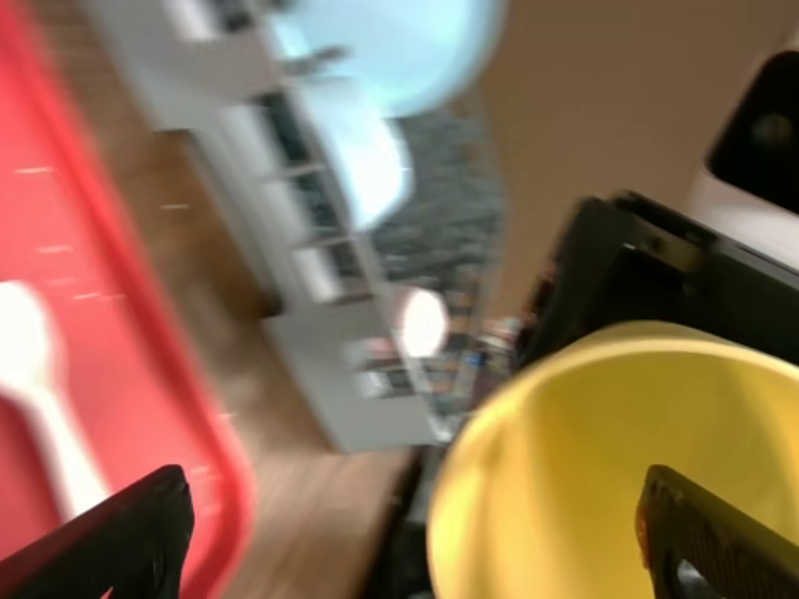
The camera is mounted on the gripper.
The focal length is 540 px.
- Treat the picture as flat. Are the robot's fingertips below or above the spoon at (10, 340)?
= below
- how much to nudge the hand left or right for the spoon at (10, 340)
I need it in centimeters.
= left by 18.0
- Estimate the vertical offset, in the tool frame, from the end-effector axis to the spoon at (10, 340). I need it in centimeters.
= down by 4.7
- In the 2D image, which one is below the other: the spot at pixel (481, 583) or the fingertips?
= the spot at pixel (481, 583)
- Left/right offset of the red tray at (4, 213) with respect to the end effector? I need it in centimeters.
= left by 19.4
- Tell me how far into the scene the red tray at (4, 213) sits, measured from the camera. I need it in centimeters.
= 25.0
